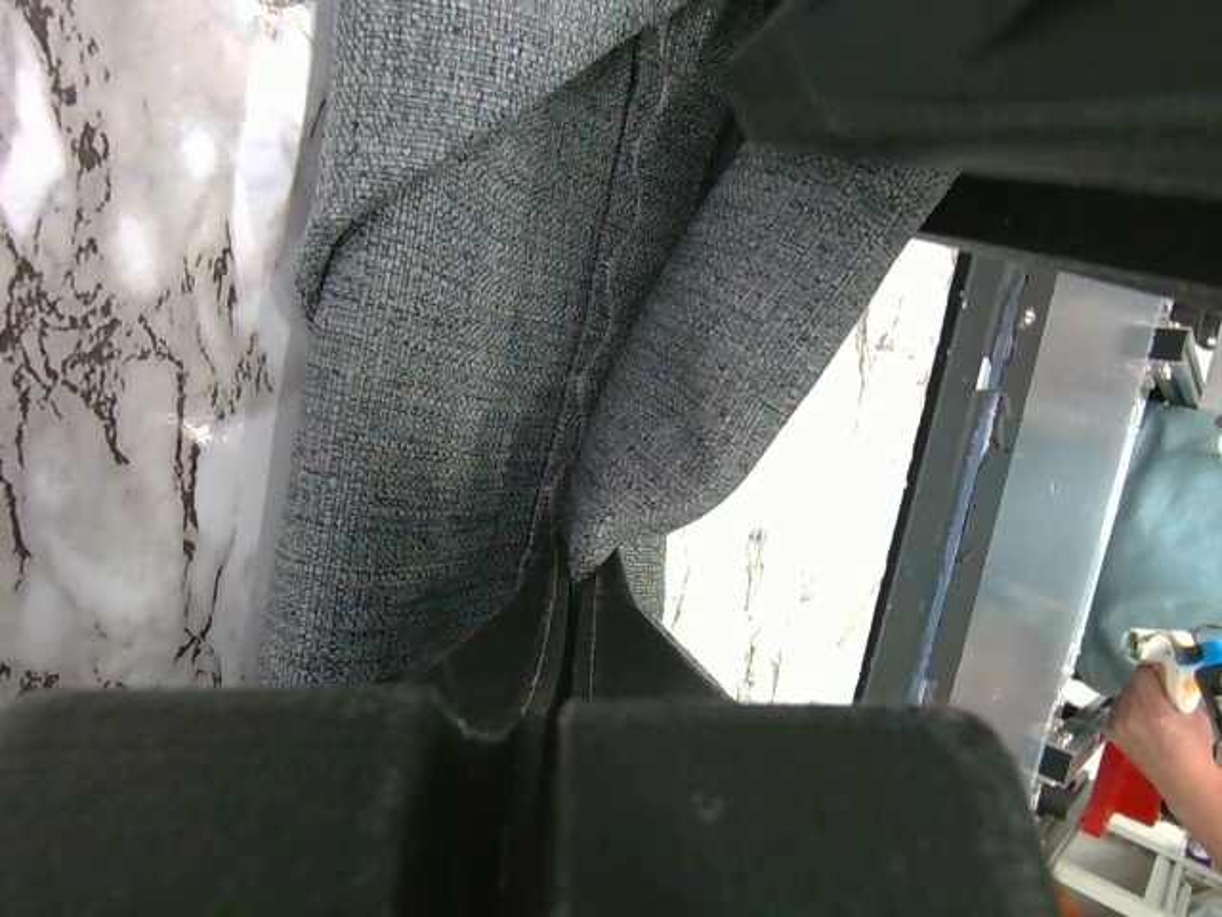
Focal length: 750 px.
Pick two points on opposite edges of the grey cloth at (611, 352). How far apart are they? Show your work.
Real size ≈ 7.6 cm
Edge pixels: (312, 322), (817, 373)
Apparent size = √((817 - 312)² + (373 - 322)²) = 508 px
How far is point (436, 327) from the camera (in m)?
0.118
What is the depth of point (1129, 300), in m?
0.583
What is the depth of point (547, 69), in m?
0.114
